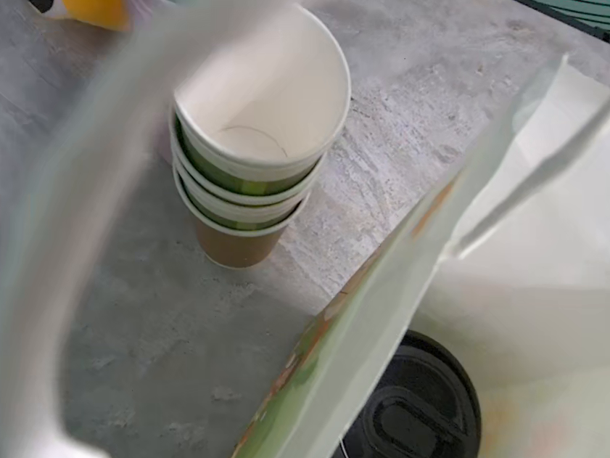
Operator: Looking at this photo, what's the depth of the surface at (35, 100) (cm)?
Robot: 40.9
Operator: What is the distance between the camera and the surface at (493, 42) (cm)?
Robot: 53.2
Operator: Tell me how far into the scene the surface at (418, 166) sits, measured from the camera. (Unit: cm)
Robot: 45.7
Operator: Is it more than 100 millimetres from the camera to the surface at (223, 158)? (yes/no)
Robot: Yes.
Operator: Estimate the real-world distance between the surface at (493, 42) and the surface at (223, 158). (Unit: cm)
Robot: 40.0
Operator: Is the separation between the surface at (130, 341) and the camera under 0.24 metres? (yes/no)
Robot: No.
